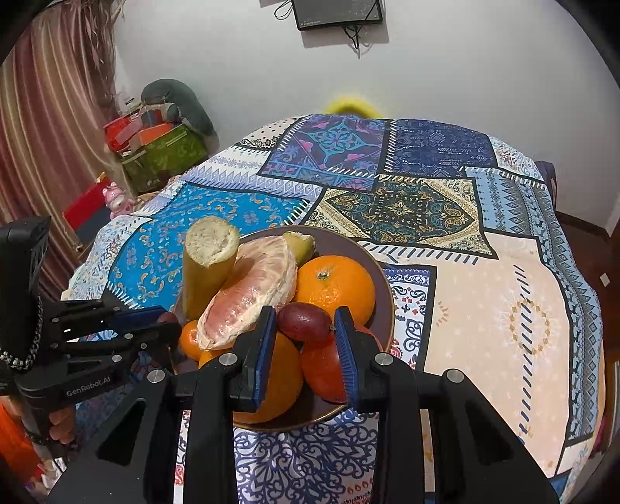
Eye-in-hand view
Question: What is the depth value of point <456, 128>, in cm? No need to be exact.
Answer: ~36 cm

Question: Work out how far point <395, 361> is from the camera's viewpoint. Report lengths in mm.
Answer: ~75 mm

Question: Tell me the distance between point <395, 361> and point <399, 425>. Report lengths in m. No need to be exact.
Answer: ~0.03 m

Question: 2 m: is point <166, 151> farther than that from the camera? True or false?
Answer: False

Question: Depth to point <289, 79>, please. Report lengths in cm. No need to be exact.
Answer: ~101 cm

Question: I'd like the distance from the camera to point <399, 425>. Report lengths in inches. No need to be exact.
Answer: ~2 in

